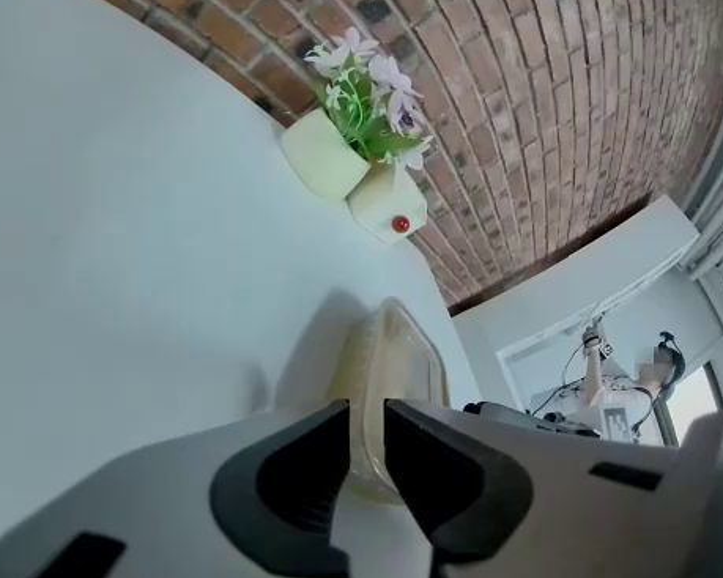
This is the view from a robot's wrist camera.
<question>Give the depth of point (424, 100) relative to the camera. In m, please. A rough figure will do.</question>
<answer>0.34m</answer>
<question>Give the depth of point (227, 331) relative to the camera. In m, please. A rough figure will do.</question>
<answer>0.13m</answer>
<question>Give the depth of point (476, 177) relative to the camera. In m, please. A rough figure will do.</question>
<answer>0.49m</answer>
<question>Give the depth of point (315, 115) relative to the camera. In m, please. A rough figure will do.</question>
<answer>0.25m</answer>
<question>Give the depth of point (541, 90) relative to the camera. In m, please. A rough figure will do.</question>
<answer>0.31m</answer>
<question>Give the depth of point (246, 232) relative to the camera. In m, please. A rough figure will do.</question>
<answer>0.18m</answer>
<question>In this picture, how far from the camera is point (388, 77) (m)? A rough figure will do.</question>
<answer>0.22m</answer>
